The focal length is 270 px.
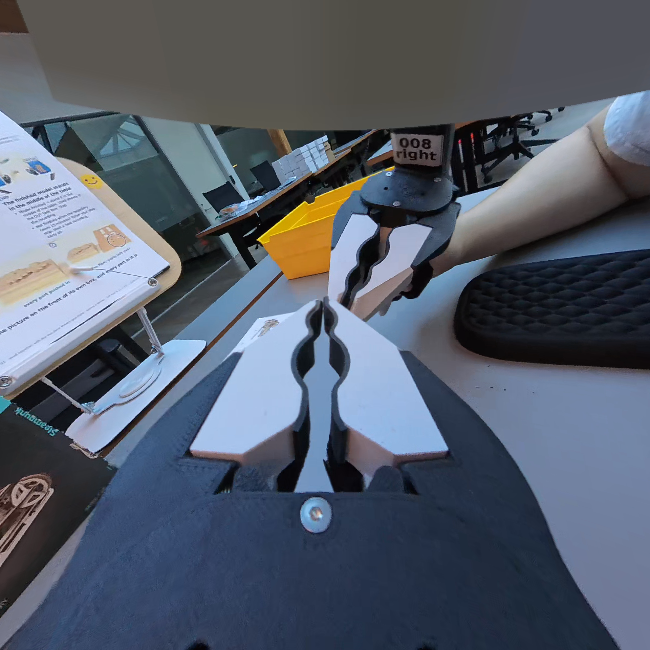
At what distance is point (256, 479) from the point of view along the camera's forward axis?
0.059 metres

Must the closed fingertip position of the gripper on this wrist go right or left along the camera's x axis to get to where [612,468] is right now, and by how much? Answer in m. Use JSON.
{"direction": "right", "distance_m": 0.157}

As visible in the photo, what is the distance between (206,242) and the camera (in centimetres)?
492.7

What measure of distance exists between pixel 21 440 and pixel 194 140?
5619mm

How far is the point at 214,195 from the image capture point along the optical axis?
114.42 inches

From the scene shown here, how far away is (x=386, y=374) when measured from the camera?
0.086 metres

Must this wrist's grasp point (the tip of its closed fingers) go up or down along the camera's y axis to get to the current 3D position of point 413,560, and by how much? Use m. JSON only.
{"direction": "down", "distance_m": 0.053}

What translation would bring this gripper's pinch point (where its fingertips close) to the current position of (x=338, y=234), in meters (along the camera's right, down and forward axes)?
(0.011, -0.056, 0.059)

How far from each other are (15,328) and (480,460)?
47.0cm

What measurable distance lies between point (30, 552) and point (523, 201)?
0.597 metres

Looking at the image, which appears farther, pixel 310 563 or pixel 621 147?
pixel 621 147

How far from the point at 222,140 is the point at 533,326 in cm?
619.8

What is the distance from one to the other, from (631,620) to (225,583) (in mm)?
175

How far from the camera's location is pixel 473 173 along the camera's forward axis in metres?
2.322

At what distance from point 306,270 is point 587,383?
0.444 meters

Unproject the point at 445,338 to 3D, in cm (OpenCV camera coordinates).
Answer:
(12.0, 1.4, 27.3)

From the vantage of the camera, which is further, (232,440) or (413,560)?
(232,440)

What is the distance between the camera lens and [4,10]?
108.75 inches

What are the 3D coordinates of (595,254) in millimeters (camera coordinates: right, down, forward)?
(248, -64, 250)

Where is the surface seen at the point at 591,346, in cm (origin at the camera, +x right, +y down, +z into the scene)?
(18.5, 1.5, 18.9)

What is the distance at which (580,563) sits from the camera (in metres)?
0.128

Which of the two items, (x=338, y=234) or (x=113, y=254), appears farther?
(x=113, y=254)

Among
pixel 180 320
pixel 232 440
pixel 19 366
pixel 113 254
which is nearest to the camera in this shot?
pixel 232 440

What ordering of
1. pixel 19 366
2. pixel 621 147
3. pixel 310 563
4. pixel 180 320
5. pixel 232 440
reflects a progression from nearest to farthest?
pixel 310 563
pixel 232 440
pixel 621 147
pixel 19 366
pixel 180 320

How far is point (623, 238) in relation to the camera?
0.907 feet

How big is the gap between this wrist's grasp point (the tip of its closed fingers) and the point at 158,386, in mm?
410

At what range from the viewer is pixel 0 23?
109.48 inches
